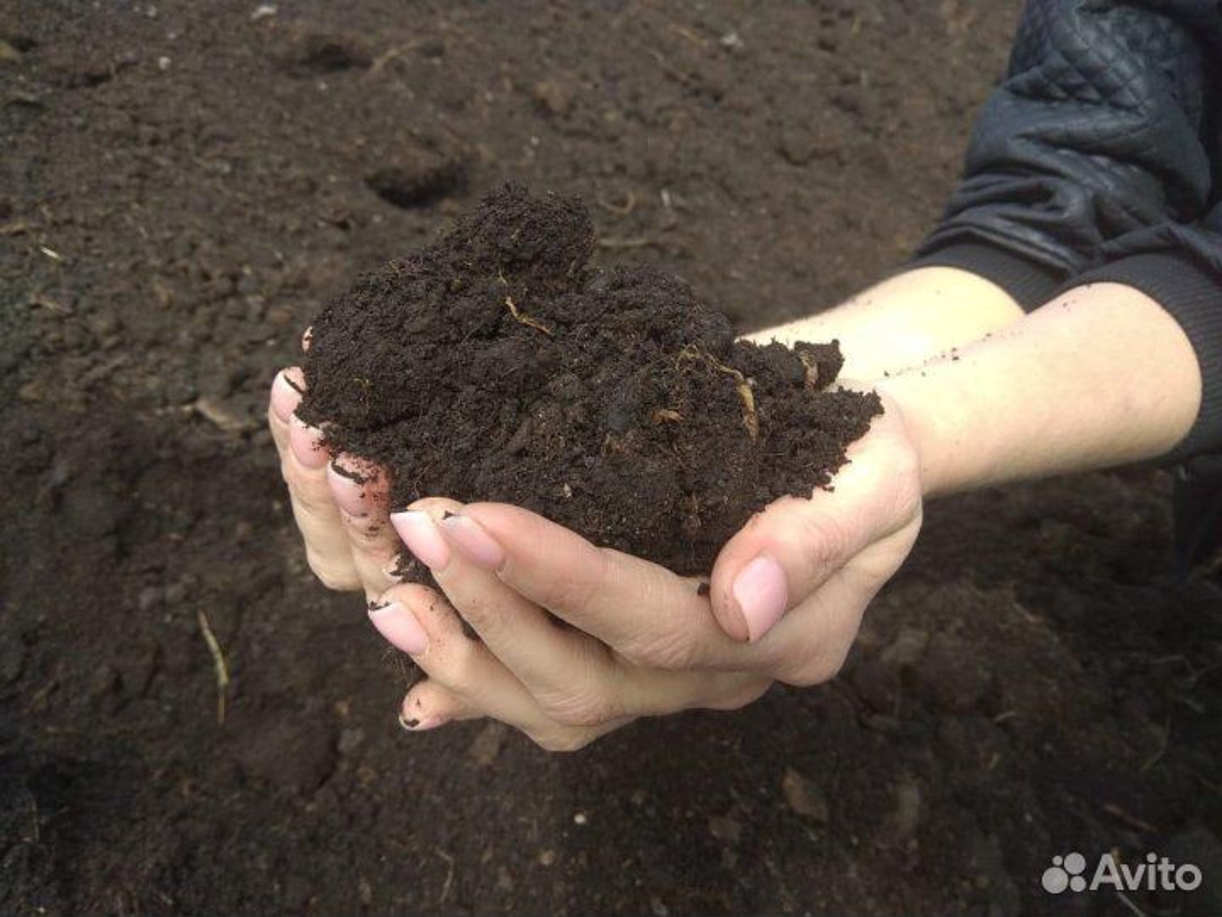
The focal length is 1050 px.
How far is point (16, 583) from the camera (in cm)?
29.8
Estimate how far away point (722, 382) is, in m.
0.211
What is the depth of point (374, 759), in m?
0.298
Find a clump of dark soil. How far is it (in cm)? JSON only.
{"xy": [571, 389], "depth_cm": 20.8}
